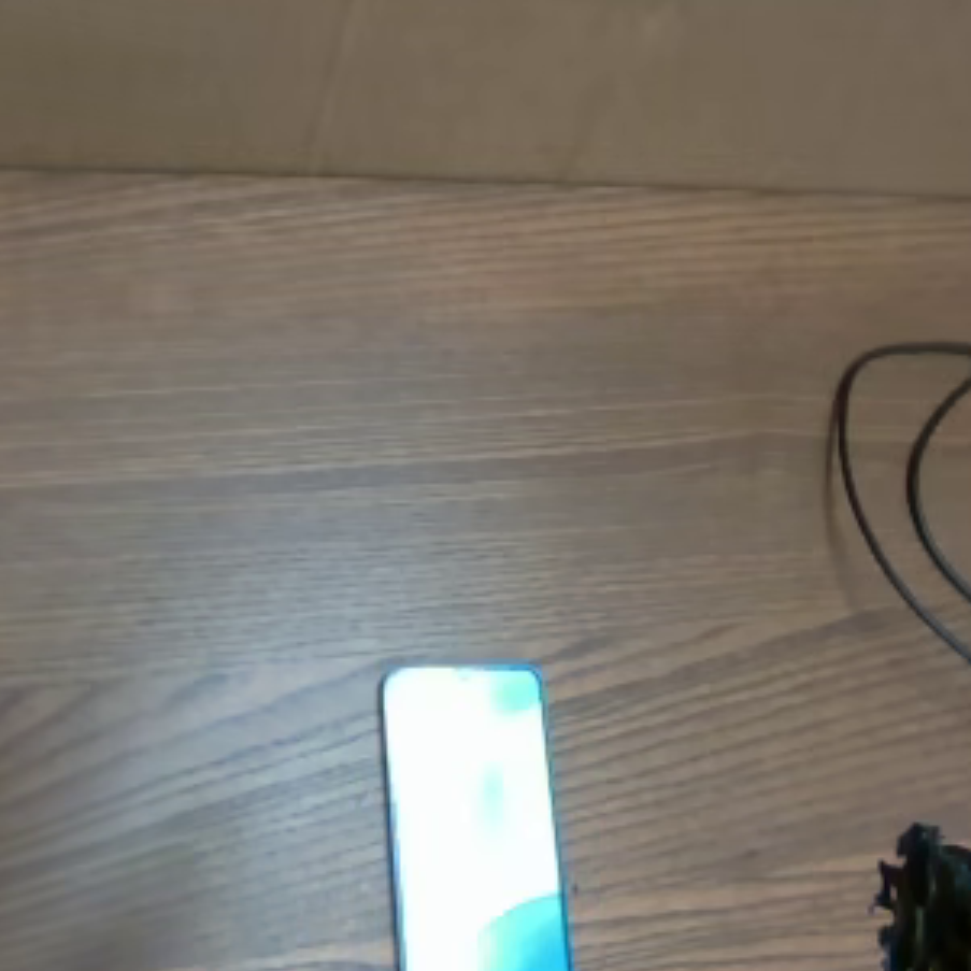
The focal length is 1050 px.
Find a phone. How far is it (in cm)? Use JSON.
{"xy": [482, 924], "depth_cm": 44.9}
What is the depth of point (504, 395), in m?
0.539
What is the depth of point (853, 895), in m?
0.502
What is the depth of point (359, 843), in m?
0.455
